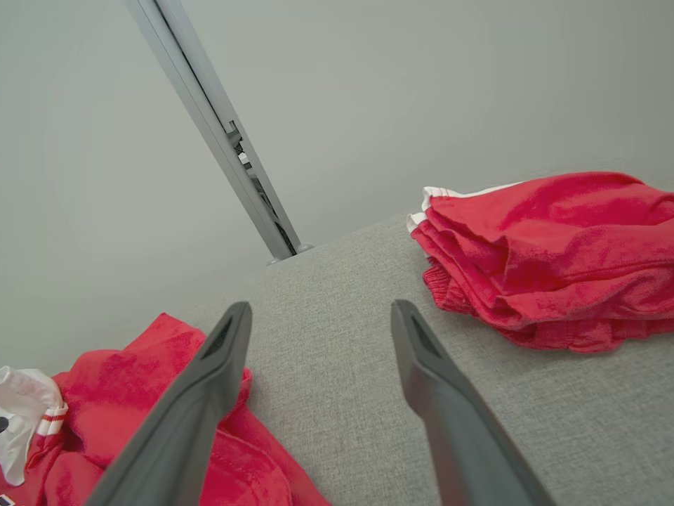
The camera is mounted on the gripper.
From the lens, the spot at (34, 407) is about 8.9 in away.
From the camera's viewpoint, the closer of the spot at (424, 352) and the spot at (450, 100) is the spot at (424, 352).
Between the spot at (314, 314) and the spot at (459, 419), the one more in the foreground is the spot at (459, 419).
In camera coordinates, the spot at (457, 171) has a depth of 25.7 in.
